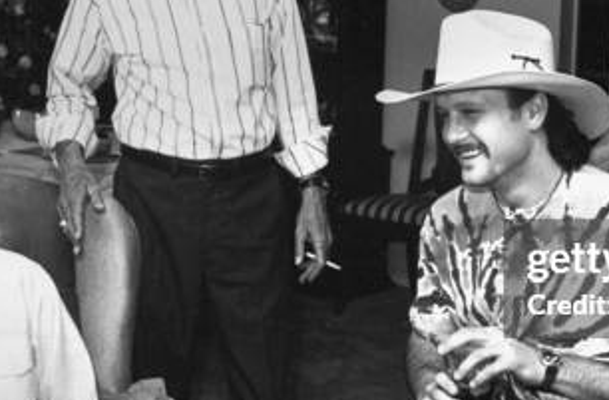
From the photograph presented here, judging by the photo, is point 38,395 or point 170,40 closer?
point 38,395

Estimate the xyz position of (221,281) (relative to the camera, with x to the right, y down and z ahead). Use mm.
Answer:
(-172, 170, 2631)

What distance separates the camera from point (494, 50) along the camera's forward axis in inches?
79.0

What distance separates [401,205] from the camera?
17.3 feet

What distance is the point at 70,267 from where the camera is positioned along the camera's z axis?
95.6 inches

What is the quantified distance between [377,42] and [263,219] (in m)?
3.58

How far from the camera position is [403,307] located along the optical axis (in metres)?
5.68

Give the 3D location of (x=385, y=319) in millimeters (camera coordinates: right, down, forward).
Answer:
(353, 522, 5447)

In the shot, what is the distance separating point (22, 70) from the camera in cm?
455

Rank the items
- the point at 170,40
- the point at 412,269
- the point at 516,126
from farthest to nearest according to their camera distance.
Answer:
1. the point at 412,269
2. the point at 170,40
3. the point at 516,126

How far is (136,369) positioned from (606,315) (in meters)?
1.10

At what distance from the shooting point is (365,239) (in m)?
5.80

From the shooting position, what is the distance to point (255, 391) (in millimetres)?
2687

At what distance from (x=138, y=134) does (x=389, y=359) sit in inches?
96.0

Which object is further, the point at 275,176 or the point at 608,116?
the point at 275,176

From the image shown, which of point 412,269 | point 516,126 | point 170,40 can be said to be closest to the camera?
point 516,126

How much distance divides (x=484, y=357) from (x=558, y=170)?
416mm

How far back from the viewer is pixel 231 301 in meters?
2.64

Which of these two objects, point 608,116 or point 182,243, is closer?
point 608,116

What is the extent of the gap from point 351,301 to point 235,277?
3.17 metres

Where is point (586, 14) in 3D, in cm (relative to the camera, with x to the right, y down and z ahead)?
(132, -86, 570)

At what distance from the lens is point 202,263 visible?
262 cm

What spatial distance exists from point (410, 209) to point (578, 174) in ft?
10.4
